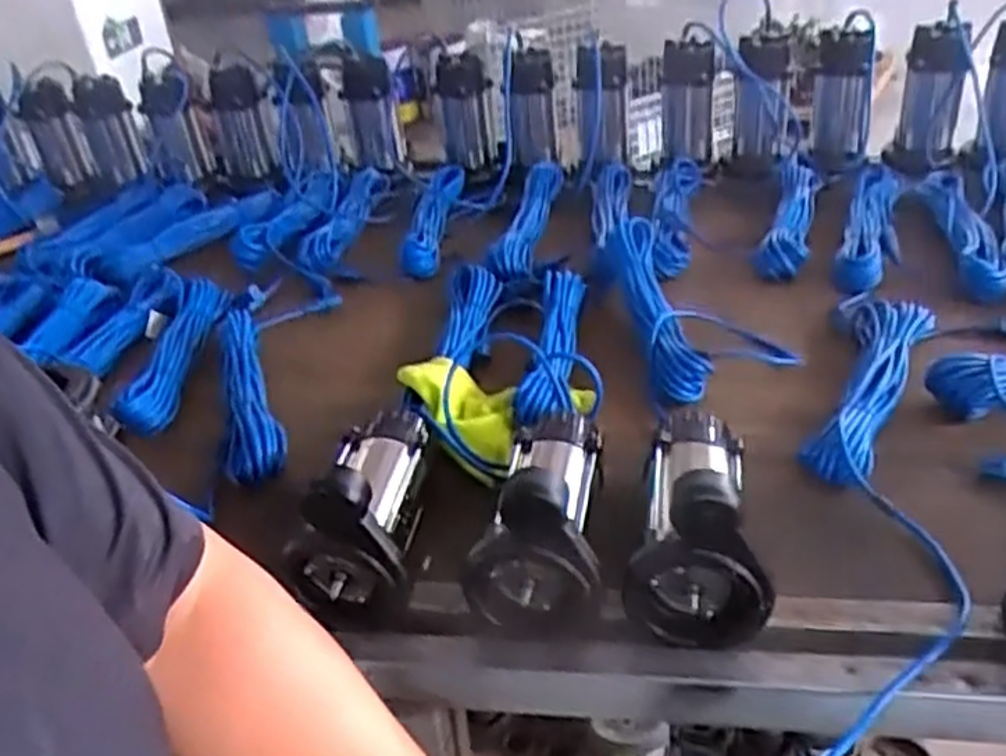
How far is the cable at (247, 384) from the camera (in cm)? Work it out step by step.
Opposite edges: (245, 307), (252, 483)
True span ~ 21.6 cm
Apparent span = sqrt((252 - 245)**2 + (483 - 307)**2) = 176 px
Focal length ~ 900 px
Distance = focal length * true span / apparent span = 900 * 21.6 / 176 = 110.5 cm
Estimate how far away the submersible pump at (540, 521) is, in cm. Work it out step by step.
Opposite edges: (548, 417), (547, 630)
True span ~ 20.1 cm
Apparent span = sqrt((548 - 547)**2 + (630 - 417)**2) = 213 px
Distance = focal length * true span / apparent span = 900 * 20.1 / 213 = 84.9 cm
